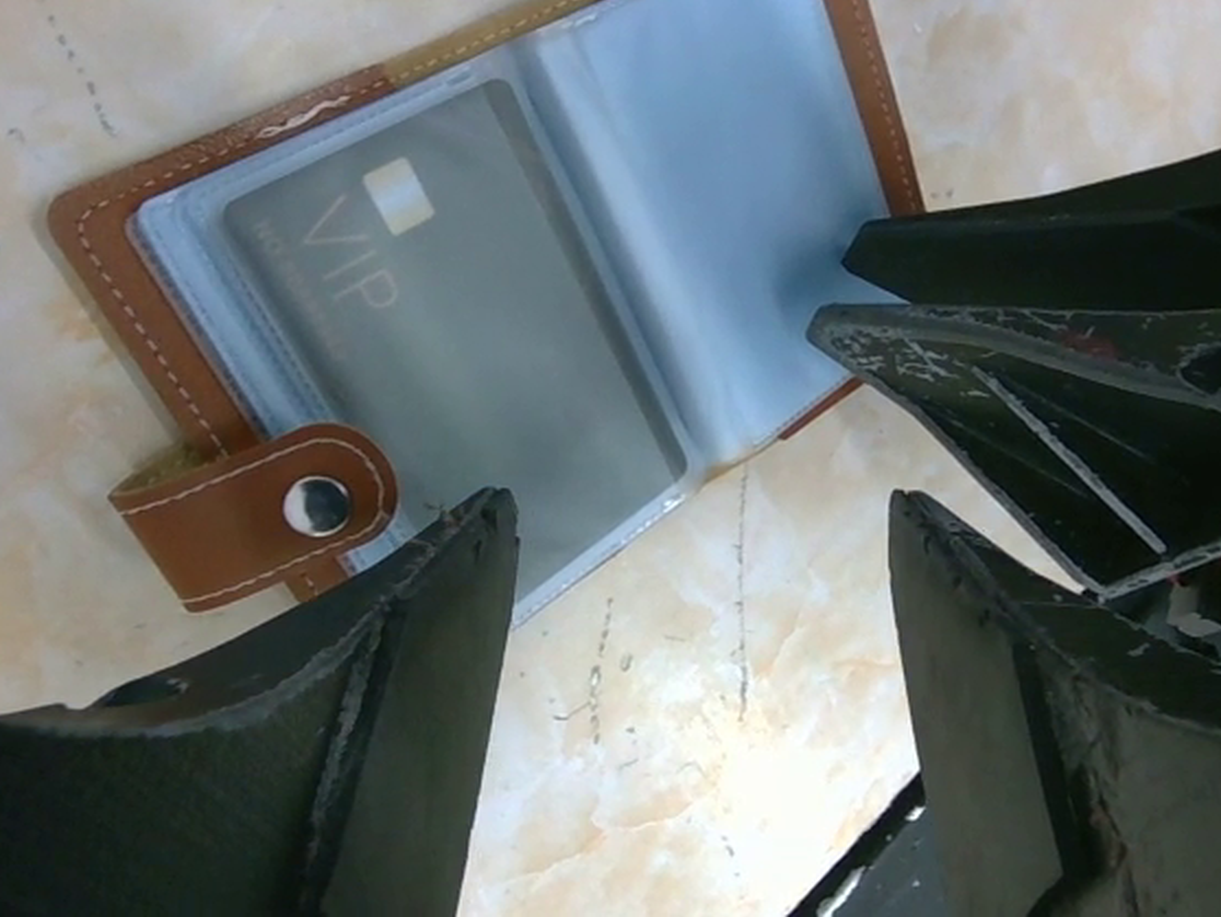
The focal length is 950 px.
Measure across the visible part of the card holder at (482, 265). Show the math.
Real size ≈ 16.3 cm
Opposite edges: (177, 453), (906, 149)
Apparent size = √((906 - 177)² + (453 - 149)²) = 790 px
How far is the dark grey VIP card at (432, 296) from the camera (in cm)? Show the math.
Real size ≈ 8.6 cm
Opposite edges: (361, 142), (559, 569)
Apparent size = √((559 - 361)² + (569 - 142)²) = 471 px
Depth = focal length · real size / apparent size = 950 · 8.6 / 471 = 17.3 cm
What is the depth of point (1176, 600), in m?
0.178
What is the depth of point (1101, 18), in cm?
27.6
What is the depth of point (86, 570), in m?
0.149
